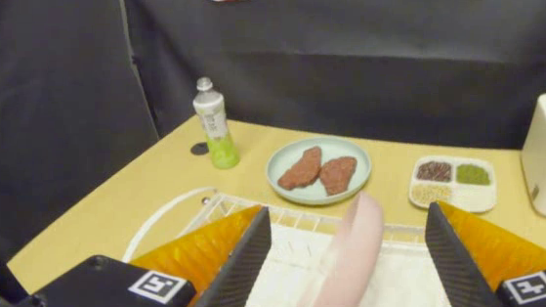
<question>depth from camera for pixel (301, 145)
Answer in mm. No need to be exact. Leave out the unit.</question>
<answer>655</answer>
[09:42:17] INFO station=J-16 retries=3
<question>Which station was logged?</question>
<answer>Station J-16</answer>
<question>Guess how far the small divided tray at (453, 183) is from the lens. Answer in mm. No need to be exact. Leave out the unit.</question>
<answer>486</answer>
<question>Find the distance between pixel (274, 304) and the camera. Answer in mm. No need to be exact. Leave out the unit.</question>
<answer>367</answer>
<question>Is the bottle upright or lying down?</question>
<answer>The bottle is standing upright.</answer>
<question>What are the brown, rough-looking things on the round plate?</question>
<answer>They look like two pieces of cooked meat.</answer>
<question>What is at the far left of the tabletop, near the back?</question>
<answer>It is a clear plastic bottle with a white cap and a green lower part.</answer>
